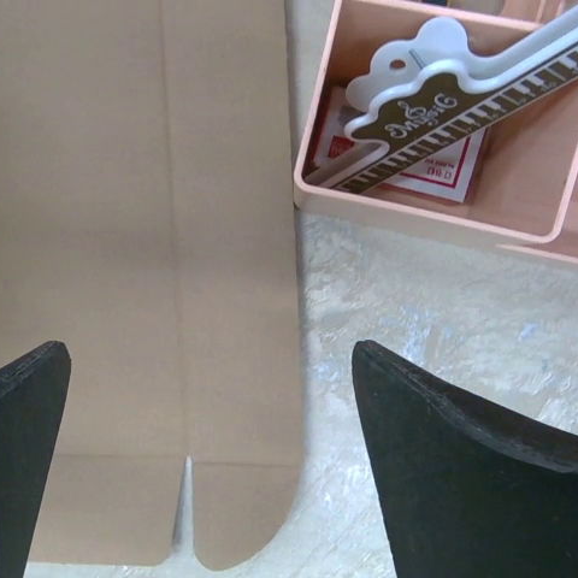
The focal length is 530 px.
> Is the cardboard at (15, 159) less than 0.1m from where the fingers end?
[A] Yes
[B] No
[B] No
